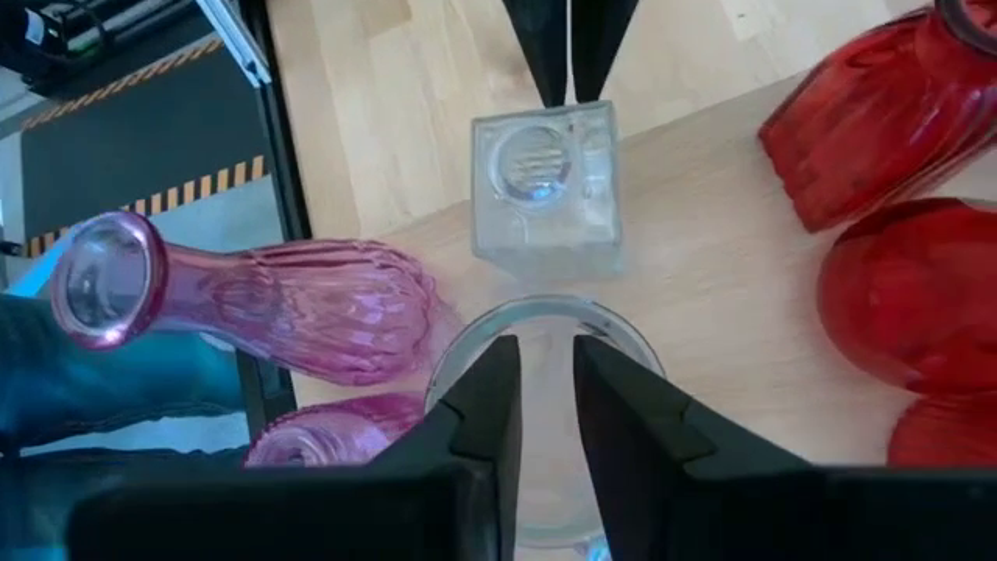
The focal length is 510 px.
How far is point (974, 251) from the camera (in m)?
0.144
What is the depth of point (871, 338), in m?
0.171
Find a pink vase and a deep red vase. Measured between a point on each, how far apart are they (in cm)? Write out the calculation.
Pink vase: pixel (327, 304), depth: about 18.5 cm
Deep red vase: pixel (880, 125), depth: about 15.1 cm
Gap in the image plane: about 18.4 cm
Depth gap = 18.5 - 15.1 = 3.4 cm
Total distance = sqrt(gap in the image plane^2 + depth gap^2) = sqrt(18.4^2 + 3.4^2) = 18.7 cm
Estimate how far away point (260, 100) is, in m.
0.485
